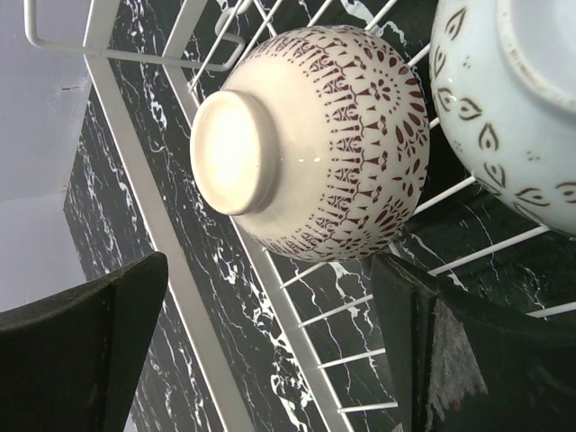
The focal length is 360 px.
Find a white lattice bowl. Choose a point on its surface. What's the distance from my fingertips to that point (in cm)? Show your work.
Where the fingertips would meet: pixel (269, 259), depth ≈ 14.9 cm
White lattice bowl: pixel (309, 146), depth ≈ 12.2 cm
Forward = object depth − fingertip depth = 12.2 − 14.9 = -2.7 cm
Right of the fingertips ≈ 1.5 cm
Down from the fingertips ≈ -4.2 cm
Straight-line distance = √(forward² + right² + down²) = √((-2.7)² + 1.5² + (-4.2)²) = 5.2 cm
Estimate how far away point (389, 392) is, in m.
0.233
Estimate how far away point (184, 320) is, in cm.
18.1
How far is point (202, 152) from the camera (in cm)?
14.7
